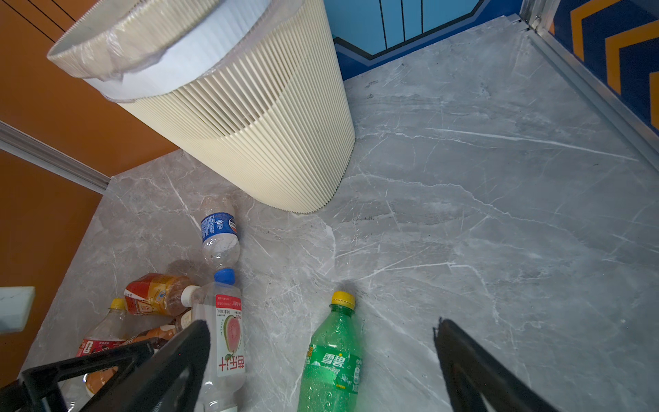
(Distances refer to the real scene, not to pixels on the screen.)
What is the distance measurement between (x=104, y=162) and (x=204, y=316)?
700mm

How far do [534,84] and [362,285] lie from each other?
1.251ft

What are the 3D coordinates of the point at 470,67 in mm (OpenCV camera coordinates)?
(261, -219, 406)

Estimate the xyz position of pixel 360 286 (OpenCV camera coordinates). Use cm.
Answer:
(5.1, 11.0, 31.2)

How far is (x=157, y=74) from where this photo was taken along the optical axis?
0.171 m

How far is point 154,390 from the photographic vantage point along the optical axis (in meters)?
0.066

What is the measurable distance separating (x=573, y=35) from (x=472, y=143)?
0.276 metres

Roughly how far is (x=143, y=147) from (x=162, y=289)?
1.589 feet

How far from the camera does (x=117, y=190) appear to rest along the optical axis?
2.278 feet

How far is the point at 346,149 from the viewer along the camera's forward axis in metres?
0.395

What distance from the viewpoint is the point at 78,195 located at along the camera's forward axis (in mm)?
709

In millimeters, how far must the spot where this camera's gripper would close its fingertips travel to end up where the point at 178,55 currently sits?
188

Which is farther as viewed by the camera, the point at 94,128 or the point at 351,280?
the point at 94,128

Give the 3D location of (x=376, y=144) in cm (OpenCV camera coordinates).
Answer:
(9.6, -9.3, 40.9)

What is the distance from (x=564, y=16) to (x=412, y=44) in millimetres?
245

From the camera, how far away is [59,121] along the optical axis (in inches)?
23.12

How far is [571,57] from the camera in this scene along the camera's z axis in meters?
0.396

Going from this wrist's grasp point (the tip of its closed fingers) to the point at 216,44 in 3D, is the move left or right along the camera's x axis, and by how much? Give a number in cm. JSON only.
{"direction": "left", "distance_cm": 7.5}

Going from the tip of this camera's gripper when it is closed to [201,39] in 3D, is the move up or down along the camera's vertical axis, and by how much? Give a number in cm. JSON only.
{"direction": "up", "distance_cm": 15.5}

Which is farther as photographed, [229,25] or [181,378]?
[229,25]

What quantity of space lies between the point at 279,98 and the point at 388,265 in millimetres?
235

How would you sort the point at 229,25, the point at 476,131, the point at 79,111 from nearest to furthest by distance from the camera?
the point at 229,25 → the point at 476,131 → the point at 79,111

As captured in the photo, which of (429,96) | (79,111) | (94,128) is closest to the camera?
(429,96)

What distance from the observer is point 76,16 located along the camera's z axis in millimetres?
416

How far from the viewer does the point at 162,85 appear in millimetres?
179

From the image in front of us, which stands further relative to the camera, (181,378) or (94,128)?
(94,128)

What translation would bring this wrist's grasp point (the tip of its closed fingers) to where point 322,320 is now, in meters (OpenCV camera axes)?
(0.001, 0.102, 0.218)
